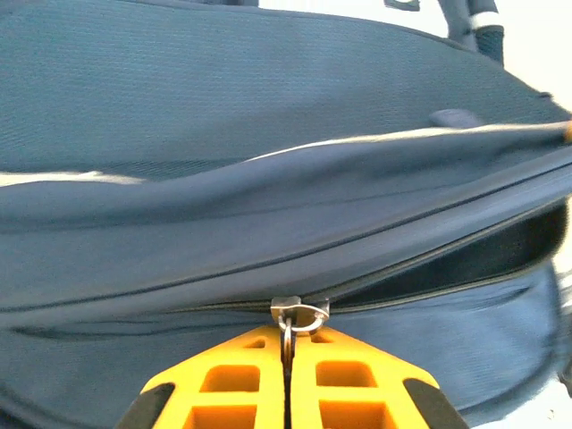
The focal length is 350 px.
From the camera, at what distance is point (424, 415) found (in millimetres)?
53

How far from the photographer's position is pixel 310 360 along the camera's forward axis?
0.231 ft

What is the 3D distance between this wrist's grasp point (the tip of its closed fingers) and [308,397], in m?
0.035

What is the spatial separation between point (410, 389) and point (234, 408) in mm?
30

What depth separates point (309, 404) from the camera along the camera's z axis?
0.057 metres

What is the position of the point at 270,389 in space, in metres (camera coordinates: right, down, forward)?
(-0.002, 0.031, 0.061)

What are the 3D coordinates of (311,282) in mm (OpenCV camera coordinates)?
(8, 19, 97)

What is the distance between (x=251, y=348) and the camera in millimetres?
78

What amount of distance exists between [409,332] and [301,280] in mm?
54

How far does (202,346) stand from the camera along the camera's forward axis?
0.117 m

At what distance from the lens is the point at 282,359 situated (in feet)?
0.237

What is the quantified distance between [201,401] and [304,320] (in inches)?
1.37

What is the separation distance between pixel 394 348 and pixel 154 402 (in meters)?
0.092

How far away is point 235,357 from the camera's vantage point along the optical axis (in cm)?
7.3

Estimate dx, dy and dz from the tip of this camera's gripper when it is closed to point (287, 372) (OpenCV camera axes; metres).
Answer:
(-0.001, -0.004, -0.025)

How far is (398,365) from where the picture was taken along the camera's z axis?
0.067m

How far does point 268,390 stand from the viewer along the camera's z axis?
61 mm

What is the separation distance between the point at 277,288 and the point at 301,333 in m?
0.018

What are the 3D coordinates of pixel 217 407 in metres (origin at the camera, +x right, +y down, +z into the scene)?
(-0.011, 0.032, 0.058)
